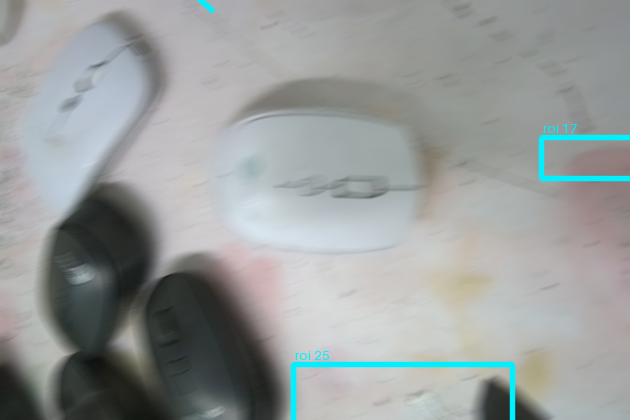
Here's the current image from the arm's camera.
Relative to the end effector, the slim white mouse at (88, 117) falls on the left.
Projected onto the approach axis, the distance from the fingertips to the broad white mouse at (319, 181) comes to 0.079 m.
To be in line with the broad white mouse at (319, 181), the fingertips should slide 0.010 m right.
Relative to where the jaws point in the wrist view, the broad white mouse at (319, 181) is 0.021 m up.
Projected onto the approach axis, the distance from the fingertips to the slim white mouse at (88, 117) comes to 0.134 m.
